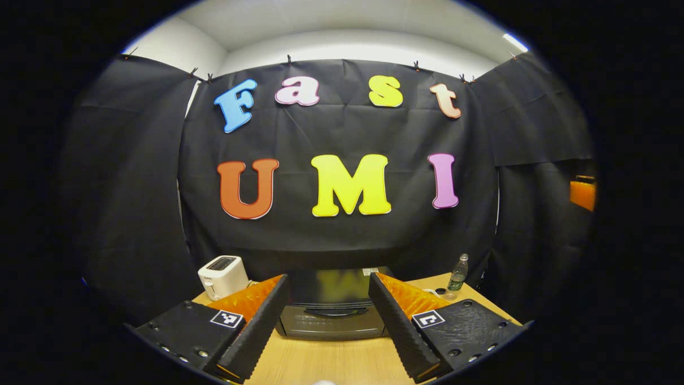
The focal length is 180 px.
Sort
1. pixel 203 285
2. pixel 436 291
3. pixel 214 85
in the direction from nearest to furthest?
pixel 203 285 < pixel 436 291 < pixel 214 85

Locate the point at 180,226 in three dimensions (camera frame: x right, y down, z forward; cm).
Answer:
(-77.2, 17.6, 59.5)

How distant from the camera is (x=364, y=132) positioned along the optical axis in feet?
2.406

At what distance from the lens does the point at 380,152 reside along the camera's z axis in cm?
74.1

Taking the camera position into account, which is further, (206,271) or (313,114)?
(313,114)

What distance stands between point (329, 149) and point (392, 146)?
0.273 m

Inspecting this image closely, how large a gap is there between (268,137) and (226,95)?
405 mm

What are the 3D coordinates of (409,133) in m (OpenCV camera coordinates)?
(0.311, -0.308, 0.747)

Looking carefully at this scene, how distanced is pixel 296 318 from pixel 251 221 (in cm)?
50.8

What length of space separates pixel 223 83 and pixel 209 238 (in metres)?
0.924

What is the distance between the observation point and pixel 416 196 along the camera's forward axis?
0.736m

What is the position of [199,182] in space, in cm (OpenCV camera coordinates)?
(-65.1, -6.3, 64.2)

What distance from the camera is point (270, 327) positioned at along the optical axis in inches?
2.78

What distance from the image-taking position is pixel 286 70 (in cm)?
69.2

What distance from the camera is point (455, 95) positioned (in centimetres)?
72.9

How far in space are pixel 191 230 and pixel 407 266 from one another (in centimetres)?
105.9

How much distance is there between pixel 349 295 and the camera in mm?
343

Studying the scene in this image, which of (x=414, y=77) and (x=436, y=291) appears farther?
(x=414, y=77)

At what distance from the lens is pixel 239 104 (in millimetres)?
665

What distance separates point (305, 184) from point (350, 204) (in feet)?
0.661

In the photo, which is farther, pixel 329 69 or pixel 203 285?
pixel 329 69

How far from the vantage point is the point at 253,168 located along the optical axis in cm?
68.0

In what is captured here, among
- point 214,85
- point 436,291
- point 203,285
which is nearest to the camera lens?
point 203,285
